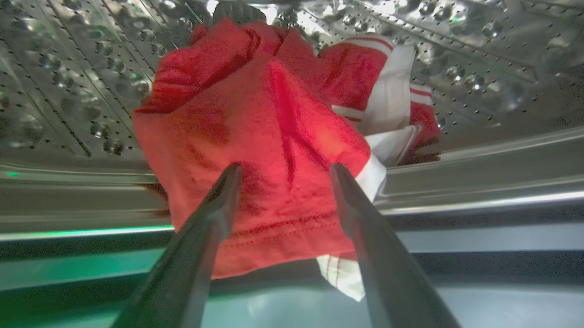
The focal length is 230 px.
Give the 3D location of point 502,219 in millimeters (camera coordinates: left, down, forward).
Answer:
(-96, 25, 102)

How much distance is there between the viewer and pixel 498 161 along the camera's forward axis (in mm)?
118

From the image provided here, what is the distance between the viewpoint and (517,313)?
0.091 m

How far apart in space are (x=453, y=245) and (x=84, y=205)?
0.553 ft

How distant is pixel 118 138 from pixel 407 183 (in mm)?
228

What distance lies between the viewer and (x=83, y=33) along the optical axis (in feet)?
0.645

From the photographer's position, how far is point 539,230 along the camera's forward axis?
9.3cm

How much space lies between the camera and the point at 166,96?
0.136 m

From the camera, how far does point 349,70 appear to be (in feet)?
0.752

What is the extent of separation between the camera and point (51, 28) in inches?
7.11

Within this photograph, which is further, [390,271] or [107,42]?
[107,42]

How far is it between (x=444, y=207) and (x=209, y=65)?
0.159 meters

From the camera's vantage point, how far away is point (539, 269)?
9.0 cm

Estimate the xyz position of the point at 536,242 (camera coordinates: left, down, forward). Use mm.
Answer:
(-104, 33, 93)

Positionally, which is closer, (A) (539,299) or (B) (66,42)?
(A) (539,299)

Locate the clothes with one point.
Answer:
(255,135)

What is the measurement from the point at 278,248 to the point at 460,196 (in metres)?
0.097

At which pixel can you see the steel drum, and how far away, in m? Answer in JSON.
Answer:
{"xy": [64, 65], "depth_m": 0.184}

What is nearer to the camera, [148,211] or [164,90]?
[148,211]
